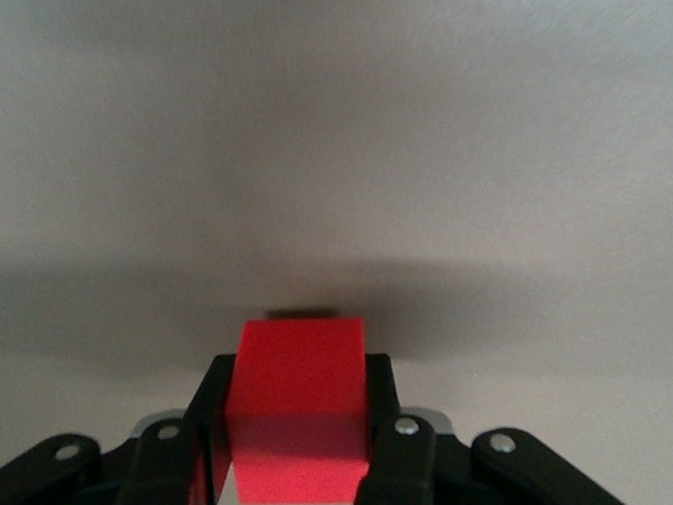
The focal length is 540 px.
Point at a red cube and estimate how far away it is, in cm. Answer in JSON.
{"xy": [297, 431], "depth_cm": 13.1}
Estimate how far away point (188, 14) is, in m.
0.129
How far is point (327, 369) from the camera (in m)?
0.141
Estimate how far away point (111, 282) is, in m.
0.160
